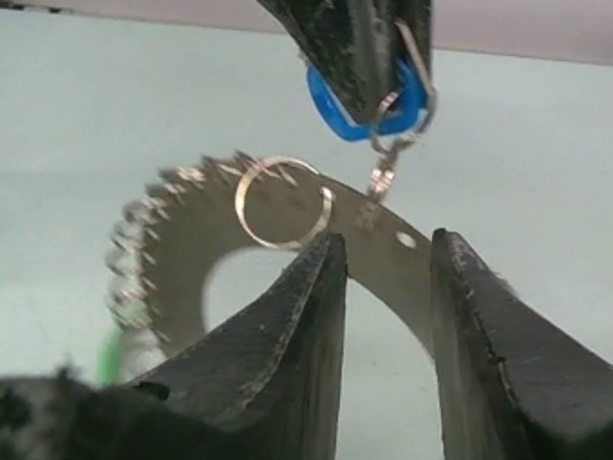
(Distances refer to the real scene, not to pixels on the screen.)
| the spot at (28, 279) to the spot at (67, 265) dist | 25 mm |
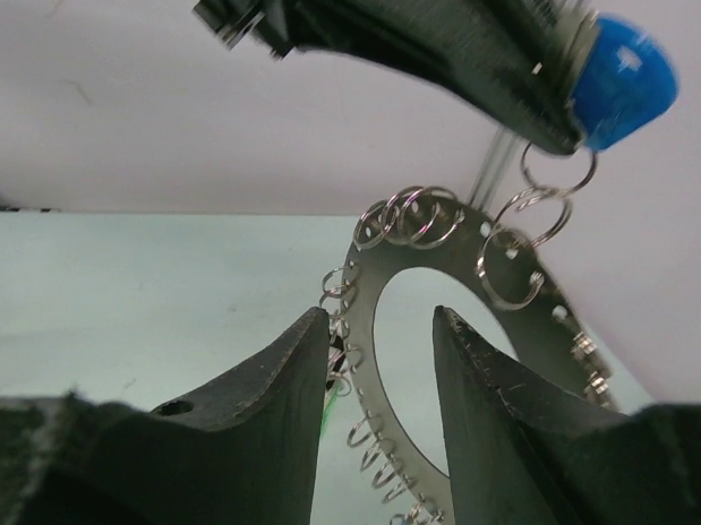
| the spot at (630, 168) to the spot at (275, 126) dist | 474 mm |
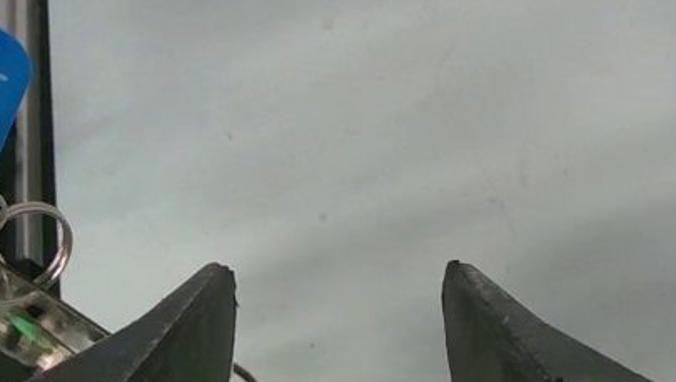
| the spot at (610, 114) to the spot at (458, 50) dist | 121 mm |
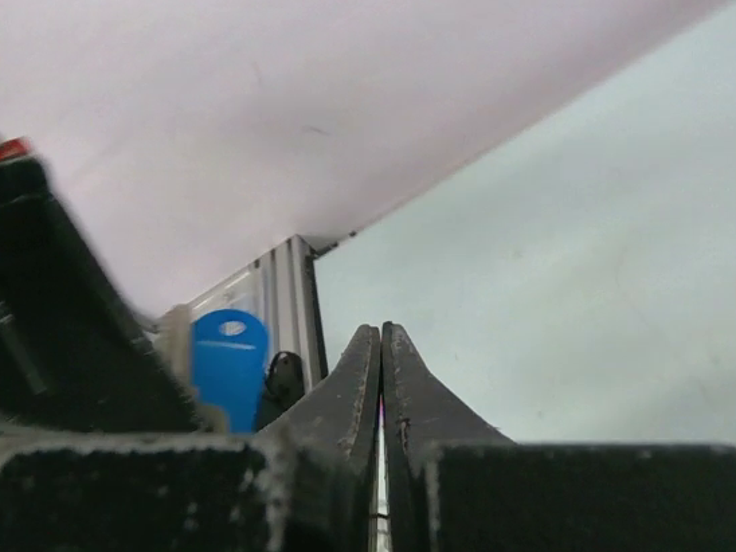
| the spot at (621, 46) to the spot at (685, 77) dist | 133 mm |
